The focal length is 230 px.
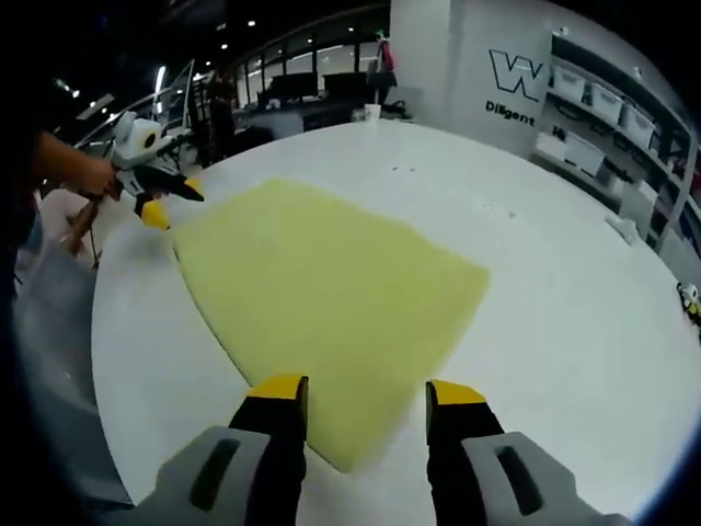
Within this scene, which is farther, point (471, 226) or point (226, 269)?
point (471, 226)

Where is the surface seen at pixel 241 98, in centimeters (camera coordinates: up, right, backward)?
(454.0, -314.1, -405.7)

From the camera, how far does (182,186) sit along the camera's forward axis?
25.3 cm

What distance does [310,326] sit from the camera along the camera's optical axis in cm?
17.4

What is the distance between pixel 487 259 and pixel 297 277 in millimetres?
204

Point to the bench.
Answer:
(570, 297)

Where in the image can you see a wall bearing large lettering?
[516,78]

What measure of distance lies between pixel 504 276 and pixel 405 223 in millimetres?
133

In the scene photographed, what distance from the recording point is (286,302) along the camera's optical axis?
0.189 metres

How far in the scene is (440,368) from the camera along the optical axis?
0.151m

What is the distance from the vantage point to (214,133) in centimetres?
257.2

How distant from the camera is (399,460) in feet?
0.351

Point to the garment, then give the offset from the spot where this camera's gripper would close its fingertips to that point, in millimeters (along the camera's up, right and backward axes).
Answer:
(329, 297), offset (36, -40, -63)

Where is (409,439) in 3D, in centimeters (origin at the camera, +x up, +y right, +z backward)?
(-10.5, 2.9, -11.7)

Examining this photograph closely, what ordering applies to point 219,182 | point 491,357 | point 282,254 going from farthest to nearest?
1. point 219,182
2. point 282,254
3. point 491,357

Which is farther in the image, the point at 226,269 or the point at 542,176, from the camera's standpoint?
the point at 542,176

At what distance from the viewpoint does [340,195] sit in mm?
325

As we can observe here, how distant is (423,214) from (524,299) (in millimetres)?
168

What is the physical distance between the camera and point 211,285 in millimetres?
202

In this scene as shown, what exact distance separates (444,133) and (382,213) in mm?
739
